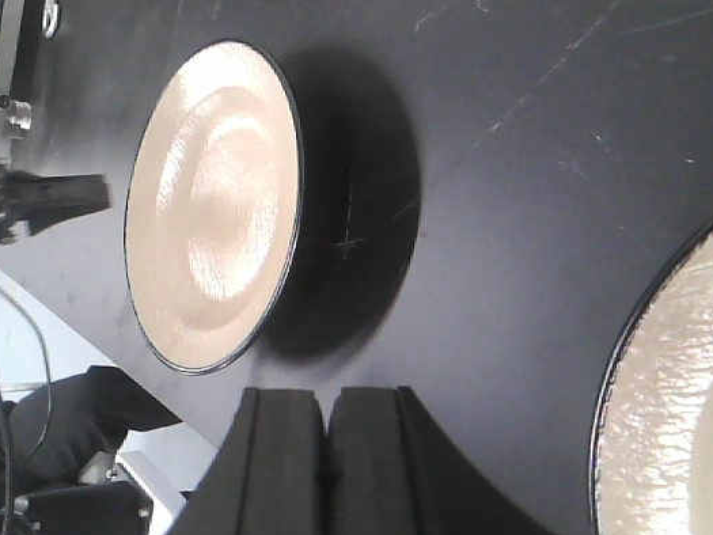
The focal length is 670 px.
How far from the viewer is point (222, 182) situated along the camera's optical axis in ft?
1.51

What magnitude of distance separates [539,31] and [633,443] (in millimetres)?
195

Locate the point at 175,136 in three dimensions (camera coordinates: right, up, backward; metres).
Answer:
(-0.134, 0.097, -0.492)

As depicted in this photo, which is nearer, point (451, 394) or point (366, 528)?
point (366, 528)

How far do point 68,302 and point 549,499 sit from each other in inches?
22.80

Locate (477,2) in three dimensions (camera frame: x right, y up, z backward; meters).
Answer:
(0.063, 0.138, -0.353)

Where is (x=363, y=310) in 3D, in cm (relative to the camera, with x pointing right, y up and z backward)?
(0.4, -2.5, -39.0)

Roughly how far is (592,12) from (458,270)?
0.435ft

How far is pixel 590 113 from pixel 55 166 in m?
0.68

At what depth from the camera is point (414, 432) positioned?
9.9cm

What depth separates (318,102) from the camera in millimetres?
439

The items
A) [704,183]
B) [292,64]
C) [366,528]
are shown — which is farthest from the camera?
[292,64]

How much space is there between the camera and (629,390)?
0.753 feet

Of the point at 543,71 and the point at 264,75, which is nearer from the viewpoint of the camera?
the point at 543,71

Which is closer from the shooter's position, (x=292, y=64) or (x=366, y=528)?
(x=366, y=528)

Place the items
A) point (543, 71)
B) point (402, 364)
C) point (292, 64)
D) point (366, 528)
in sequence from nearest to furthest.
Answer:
point (366, 528) → point (543, 71) → point (402, 364) → point (292, 64)

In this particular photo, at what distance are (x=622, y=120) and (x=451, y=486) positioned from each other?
244 millimetres

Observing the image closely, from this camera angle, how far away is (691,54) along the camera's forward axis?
27.1 centimetres

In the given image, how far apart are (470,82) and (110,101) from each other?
471 millimetres

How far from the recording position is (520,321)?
31.4 centimetres

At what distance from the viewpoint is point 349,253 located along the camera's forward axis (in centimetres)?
40.2

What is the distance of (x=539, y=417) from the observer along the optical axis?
0.30 metres

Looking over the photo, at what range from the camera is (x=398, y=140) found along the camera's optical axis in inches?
15.05
